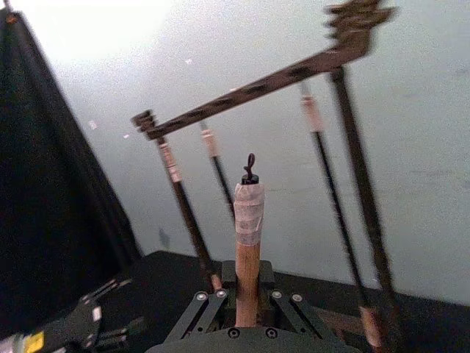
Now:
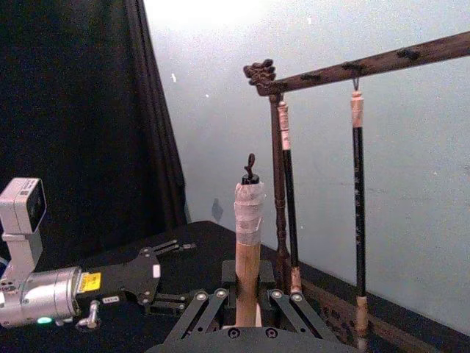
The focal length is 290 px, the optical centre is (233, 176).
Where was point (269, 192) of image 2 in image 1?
[200, 211]
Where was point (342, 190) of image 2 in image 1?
hidden
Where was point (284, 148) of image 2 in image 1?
[175, 180]
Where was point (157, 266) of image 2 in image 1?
[97, 309]
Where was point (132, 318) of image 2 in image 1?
out of view
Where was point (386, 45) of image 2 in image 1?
[248, 75]
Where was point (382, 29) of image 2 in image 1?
[242, 63]
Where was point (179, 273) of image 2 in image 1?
[134, 309]
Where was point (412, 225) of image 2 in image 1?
[308, 213]
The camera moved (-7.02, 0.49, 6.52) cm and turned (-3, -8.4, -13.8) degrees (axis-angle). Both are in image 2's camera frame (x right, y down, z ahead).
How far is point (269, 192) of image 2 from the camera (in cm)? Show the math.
Match in image 1: (200, 211)
Lens distortion: small
Corrected for the turn = (200, 211) rotated by (3, 8.4, 13.8) degrees = (237, 192)
Parallax in x = 237 − 269 = -32 px
Pixels from centre = 237 − 233 = 4 px
Depth = (focal length × move right − pixels from centre × move ahead) / parallax = (290 × (-7.02) − 4 × 6.52) / (-32) = (-2035.8 − 26.08) / (-32) = -2061.88 / (-32) = 64.4 cm
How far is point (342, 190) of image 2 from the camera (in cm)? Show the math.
Match in image 1: hidden, so can't triangulate
Depth ≈ 48.2 cm
